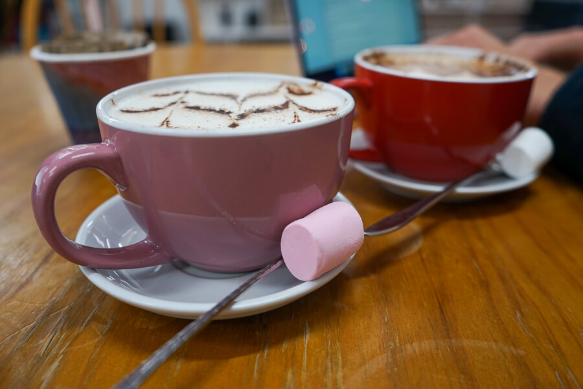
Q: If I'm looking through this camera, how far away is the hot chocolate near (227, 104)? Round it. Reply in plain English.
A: Looks like 27 centimeters.
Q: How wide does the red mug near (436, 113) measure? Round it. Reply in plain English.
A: I'd estimate 10 centimeters.
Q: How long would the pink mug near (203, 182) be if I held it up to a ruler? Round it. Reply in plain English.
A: Estimated 13 centimeters.
